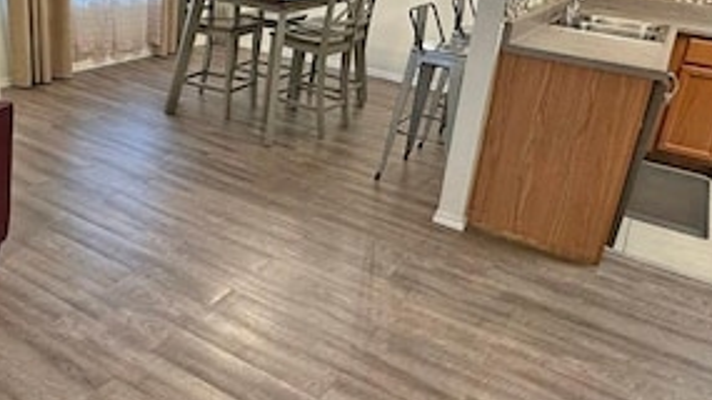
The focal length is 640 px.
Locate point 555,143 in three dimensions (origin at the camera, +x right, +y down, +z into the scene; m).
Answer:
(0.81, -0.25, 2.82)

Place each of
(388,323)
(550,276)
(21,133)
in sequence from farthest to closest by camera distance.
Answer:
1. (21,133)
2. (550,276)
3. (388,323)

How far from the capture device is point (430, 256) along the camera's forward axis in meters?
2.82

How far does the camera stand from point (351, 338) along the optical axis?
222 cm

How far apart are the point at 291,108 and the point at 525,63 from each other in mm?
1798

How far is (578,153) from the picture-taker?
280cm

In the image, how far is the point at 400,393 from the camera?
79.6 inches

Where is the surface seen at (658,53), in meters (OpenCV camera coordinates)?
(1.26, -0.64, 2.91)

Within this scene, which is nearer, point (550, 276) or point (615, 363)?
point (615, 363)

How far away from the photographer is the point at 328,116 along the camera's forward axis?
14.3ft

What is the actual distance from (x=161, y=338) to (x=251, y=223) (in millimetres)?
871

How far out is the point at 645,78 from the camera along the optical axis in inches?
102

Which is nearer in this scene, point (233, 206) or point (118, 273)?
point (118, 273)

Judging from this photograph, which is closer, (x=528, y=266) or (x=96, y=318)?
(x=96, y=318)

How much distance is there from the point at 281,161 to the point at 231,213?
0.71 meters

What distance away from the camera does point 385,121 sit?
442cm

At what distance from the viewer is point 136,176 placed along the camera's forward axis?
10.2ft

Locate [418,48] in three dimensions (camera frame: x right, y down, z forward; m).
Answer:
(0.30, -0.80, 3.34)

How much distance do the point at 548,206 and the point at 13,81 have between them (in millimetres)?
3505

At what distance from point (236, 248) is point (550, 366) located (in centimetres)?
122

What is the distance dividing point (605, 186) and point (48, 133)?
2.85 meters

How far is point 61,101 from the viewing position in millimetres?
3984

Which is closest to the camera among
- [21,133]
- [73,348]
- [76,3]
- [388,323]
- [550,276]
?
[73,348]
